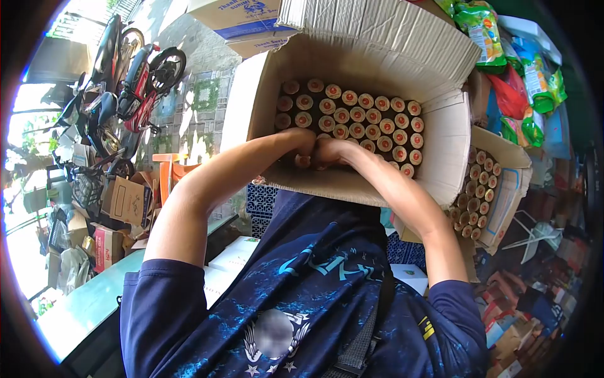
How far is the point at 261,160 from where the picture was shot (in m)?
0.297

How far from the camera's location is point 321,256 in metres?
0.251

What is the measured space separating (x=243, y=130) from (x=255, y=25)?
15.44 inches

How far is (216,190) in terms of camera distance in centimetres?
23.5

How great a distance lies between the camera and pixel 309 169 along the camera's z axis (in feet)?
1.839

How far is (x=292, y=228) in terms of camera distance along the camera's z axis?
31.2 cm

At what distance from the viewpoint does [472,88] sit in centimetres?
39.5

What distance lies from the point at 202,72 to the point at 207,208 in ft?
5.954

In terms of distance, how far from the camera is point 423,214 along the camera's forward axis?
0.270m

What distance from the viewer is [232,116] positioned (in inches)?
14.73

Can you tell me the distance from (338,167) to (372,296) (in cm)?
45.4

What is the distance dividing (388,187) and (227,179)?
0.872 feet

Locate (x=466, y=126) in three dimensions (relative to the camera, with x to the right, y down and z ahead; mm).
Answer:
(373, -144, 305)

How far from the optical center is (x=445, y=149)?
0.396 m

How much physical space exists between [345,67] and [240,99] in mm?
295

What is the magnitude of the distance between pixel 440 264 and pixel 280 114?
0.536 meters

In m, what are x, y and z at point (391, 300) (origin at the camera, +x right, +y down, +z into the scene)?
(0.106, 0.132, 0.185)

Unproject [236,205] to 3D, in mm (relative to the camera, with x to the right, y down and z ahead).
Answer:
(-562, 137, 1582)

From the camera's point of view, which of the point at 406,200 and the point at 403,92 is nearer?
the point at 406,200
